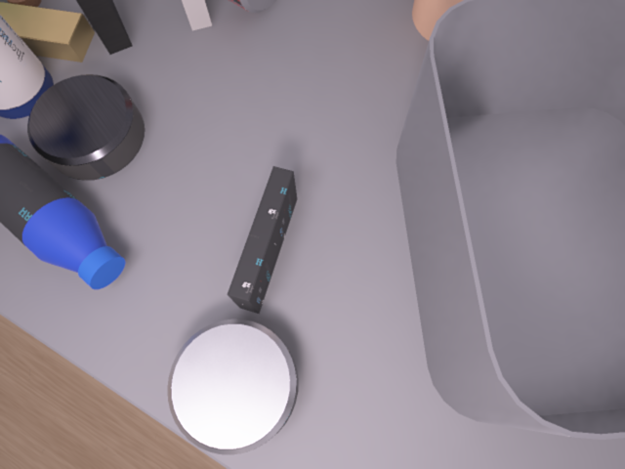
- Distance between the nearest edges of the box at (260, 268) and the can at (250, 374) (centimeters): 1
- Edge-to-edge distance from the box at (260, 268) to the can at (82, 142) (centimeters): 13
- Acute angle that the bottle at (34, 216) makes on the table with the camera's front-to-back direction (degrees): 47
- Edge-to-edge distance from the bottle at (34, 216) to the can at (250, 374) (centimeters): 8
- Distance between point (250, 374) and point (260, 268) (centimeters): 7
